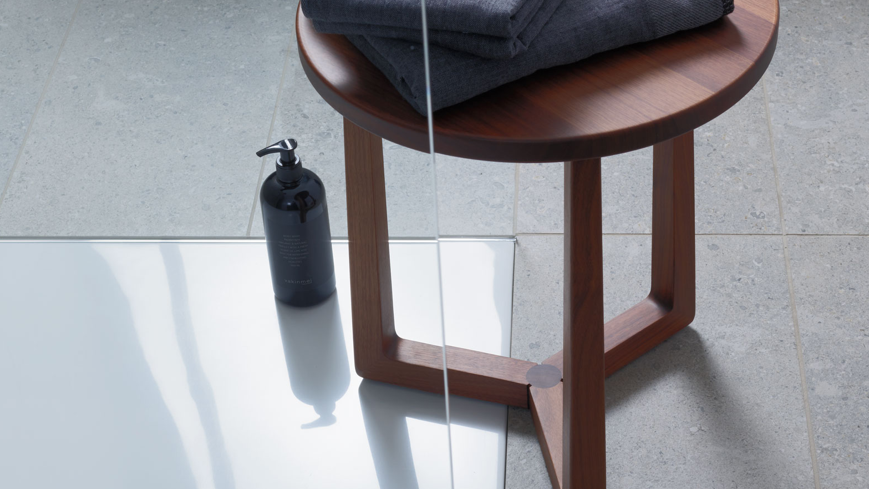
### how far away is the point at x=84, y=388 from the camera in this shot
Roughly 1.35 meters.

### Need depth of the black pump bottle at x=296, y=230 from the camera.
Roughly 1.50 meters.

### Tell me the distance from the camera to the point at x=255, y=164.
Roughly 1.44 meters.

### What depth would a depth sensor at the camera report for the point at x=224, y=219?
Roughly 1.43 meters.

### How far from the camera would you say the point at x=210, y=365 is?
Roughly 1.48 meters.

